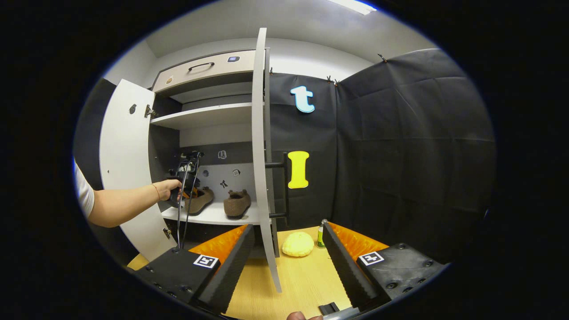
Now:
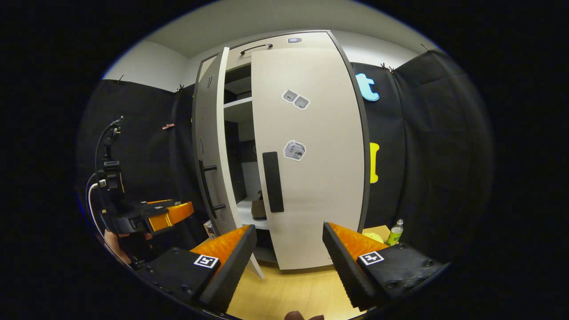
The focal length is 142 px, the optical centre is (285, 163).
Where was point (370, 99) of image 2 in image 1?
[305, 111]
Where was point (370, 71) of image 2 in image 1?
[312, 84]
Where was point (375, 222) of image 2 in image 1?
[309, 224]
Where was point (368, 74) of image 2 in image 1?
[309, 86]
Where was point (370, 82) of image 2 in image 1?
[309, 95]
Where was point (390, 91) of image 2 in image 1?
[327, 103]
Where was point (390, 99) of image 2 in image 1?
[325, 110]
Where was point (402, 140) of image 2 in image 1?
[334, 148]
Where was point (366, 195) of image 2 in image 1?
[269, 194]
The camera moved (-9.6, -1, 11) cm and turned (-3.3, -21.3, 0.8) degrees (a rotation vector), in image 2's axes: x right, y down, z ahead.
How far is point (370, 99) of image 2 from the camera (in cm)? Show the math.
Match in image 1: (305, 111)
Lens distortion: too large to triangulate
Depth ≈ 85.0 cm
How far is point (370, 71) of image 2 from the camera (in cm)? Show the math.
Match in image 1: (312, 84)
Lens distortion: too large to triangulate
Depth ≈ 82.1 cm
